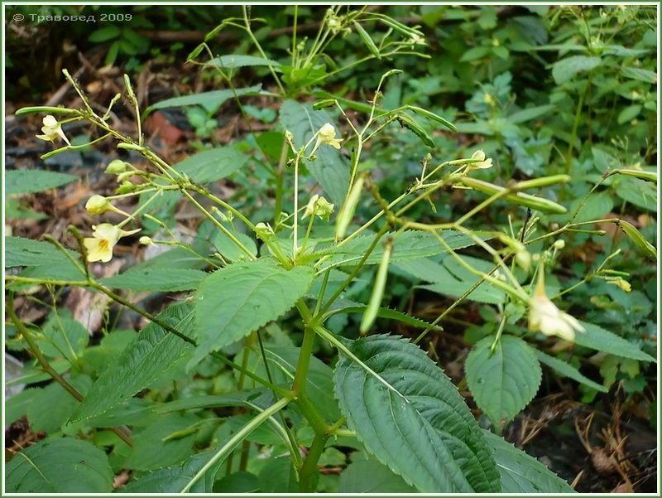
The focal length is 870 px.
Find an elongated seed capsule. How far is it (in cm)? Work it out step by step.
Pixel: (514, 196)
Endpoints: (458, 178), (565, 211)
Size in the image = √((565 - 458)² + (211 - 178)²) = 112 px
True size ≈ 2.2 cm
Depth = focal length · true size / size in the image = 870 · 2.2 / 112 = 17.1 cm
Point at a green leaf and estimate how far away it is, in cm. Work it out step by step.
Pixel: (413, 417)
Endpoints: (348, 344), (482, 491)
Size in the image = √((482 - 348)² + (491 - 344)²) = 199 px
True size ≈ 4.4 cm
Depth = focal length · true size / size in the image = 870 · 4.4 / 199 = 19.2 cm
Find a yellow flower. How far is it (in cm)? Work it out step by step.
Pixel: (550, 315)
Endpoints: (534, 292), (569, 340)
Size in the image = √((569 - 534)² + (340 - 292)²) = 59 px
True size ≈ 1.1 cm
Depth = focal length · true size / size in the image = 870 · 1.1 / 59 = 16.2 cm
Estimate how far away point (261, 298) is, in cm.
17.9
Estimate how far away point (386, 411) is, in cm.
19.3
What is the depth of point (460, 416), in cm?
19.2
